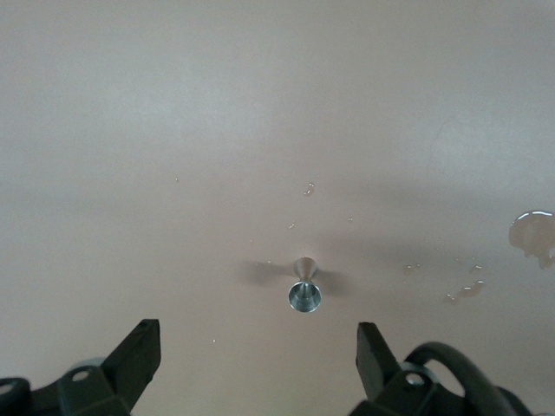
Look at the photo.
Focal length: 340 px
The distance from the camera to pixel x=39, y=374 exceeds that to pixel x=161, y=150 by 0.099 m.
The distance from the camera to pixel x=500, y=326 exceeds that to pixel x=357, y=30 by 0.081 m.
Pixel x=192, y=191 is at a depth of 0.581 m.
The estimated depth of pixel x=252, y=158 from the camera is 0.565 m.
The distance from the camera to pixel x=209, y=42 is 0.533 m.
